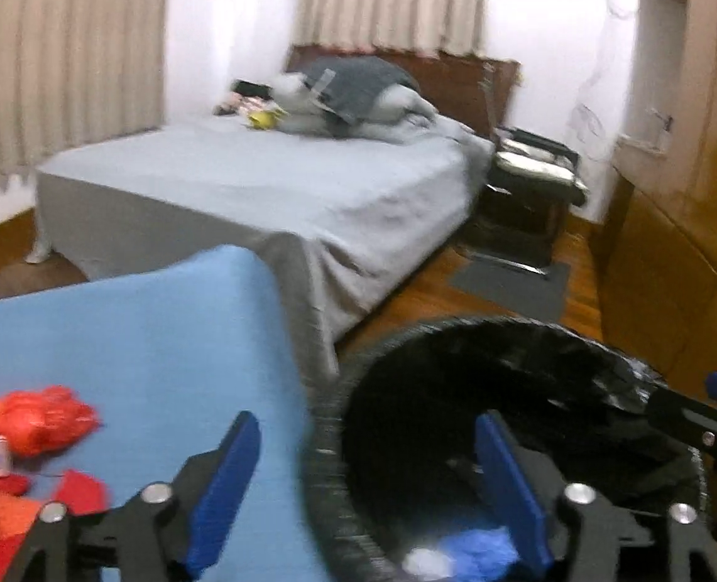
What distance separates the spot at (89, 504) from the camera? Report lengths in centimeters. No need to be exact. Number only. 17
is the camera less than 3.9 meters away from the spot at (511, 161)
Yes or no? Yes.
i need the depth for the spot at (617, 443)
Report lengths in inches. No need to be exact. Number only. 11
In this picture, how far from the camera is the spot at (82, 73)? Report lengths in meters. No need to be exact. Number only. 1.65
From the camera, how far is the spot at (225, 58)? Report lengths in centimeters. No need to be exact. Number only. 274
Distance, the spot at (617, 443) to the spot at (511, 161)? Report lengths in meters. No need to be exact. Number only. 1.58
